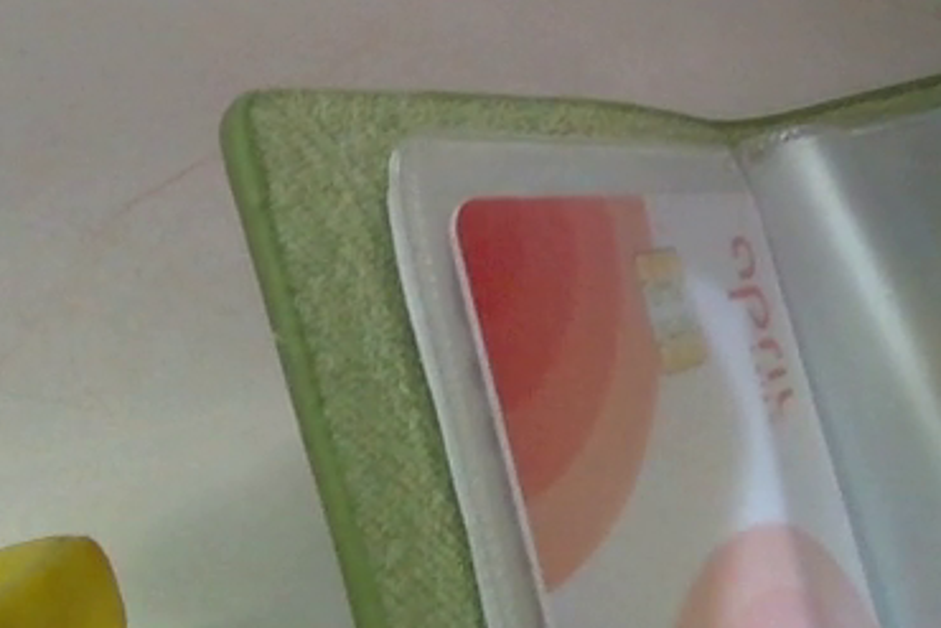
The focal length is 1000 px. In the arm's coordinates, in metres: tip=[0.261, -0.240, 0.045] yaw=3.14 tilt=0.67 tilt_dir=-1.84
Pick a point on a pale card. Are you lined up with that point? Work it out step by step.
Pale card: at (619, 448)
Spot straight below the gripper: (613, 586)
Error right in the picture ≈ -0.003 m
Error up in the picture ≈ 0.013 m
Picture right, in the arm's axes = (cos(yaw), sin(yaw)) = (cos(3.14), sin(3.14)) = (-1.000, 0.002)
Picture up, in the arm's axes = (-sin(yaw), cos(yaw)) = (-0.002, -1.000)
Move = error right × picture right + error up × picture up = -0.003 × (-1.000, 0.002) + 0.013 × (-0.002, -1.000) = (0.003, -0.013) m
Target = tip + move = (0.261, -0.240) + (0.003, -0.013) = (0.264, -0.253) m
Distance to move = √(0.003² + (-0.013)²) = 0.013 m
Lined up (within 0.02 m)? 0.013 < 0.02, so yes
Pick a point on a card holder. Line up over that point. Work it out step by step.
Card holder: at (331, 418)
Spot straight below the gripper: (613, 586)
Error right in the picture ≈ -0.024 m
Error up in the picture ≈ 0.016 m
Picture right, in the arm's axes = (cos(yaw), sin(yaw)) = (cos(3.14), sin(3.14)) = (-1.000, 0.002)
Picture up, in the arm's axes = (-sin(yaw), cos(yaw)) = (-0.002, -1.000)
Move = error right × picture right + error up × picture up = -0.024 × (-1.000, 0.002) + 0.016 × (-0.002, -1.000) = (0.024, -0.016) m
Target = tip + move = (0.261, -0.240) + (0.024, -0.016) = (0.285, -0.256) m
Distance to move = √(0.024² + (-0.016)²) = 0.029 m
Already lined up (within 0.02 m)? 0.029 ≥ 0.02, so no
